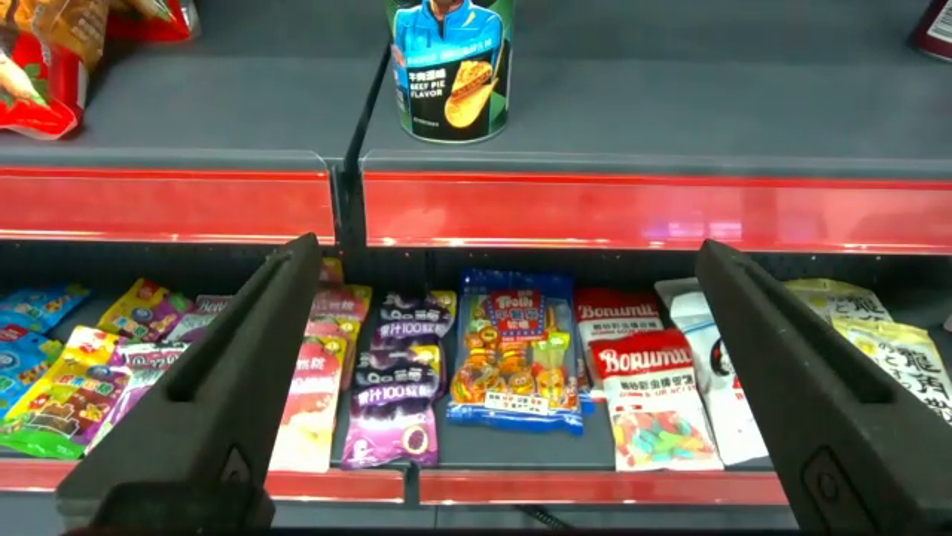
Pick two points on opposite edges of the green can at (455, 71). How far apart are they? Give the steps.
Real size: about 5.7 cm
Opposite edges: (394, 71), (509, 71)
Size in pixels = 509 - 394 = 115 px
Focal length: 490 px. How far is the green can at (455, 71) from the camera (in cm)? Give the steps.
Depth = focal length * real size / size in pixels = 490 * 5.7 / 115 = 24.3 cm
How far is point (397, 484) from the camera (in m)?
0.545
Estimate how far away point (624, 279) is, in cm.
70.9
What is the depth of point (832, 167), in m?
0.252
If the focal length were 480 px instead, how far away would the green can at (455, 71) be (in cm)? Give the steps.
Depth = focal length * real size / size in pixels = 480 * 5.7 / 115 = 23.8 cm
